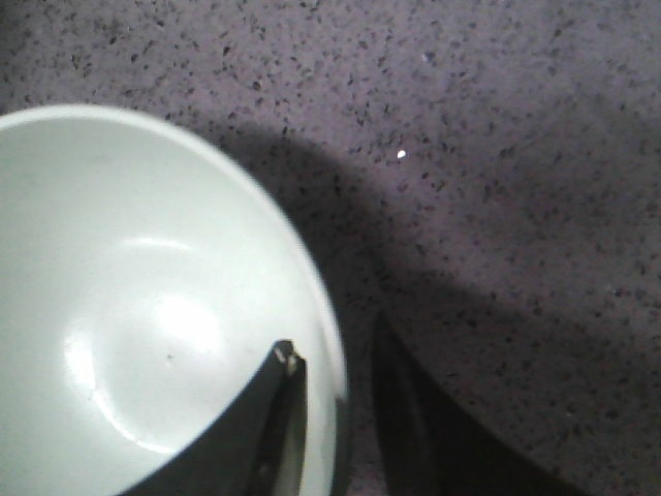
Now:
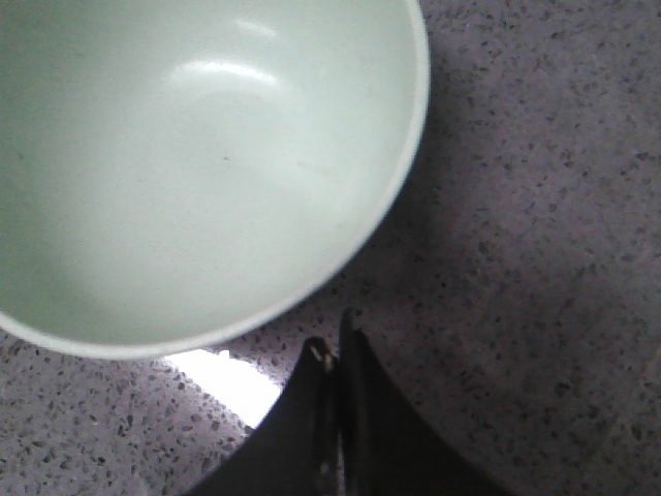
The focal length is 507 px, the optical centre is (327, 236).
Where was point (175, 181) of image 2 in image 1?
[121, 397]
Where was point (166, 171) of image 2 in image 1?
[110, 387]
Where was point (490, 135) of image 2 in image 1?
[447, 286]
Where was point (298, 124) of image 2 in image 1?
[237, 314]
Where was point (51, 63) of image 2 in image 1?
out of view
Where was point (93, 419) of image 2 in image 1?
out of view
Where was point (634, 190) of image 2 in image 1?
[614, 331]
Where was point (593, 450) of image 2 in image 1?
out of view
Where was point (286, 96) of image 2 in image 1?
[217, 284]
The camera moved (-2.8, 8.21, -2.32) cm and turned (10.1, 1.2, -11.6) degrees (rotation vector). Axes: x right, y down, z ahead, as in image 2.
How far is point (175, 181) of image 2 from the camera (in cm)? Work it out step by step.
Same point in image 1: (121, 397)
Lens distortion: small
With the camera's turn undone = (121, 397) rotated by (-10.1, -1.2, 11.6) degrees = (54, 453)
Parallax in y = 453 - 181 = 272 px
Pixels from centre = 453 - 236 = 217 px
Depth = (focal length × move down - pixels from centre × move ahead) / parallax = (507 × 8.21 - 217 × (-2.32)) / 272 = (4162.47 - (-503.44)) / 272 = 4665.91 / 272 = 17.2 cm
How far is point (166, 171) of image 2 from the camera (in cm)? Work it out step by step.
Same point in image 1: (110, 387)
Lens distortion: small
With the camera's turn undone = (110, 387) rotated by (-10.1, -1.2, 11.6) degrees = (46, 439)
Parallax in y = 439 - 171 = 268 px
Pixels from centre = 439 - 236 = 203 px
Depth = (focal length × move down - pixels from centre × move ahead) / parallax = (507 × 8.21 - 203 × (-2.32)) / 268 = (4162.47 - (-470.96)) / 268 = 4633.43 / 268 = 17.3 cm
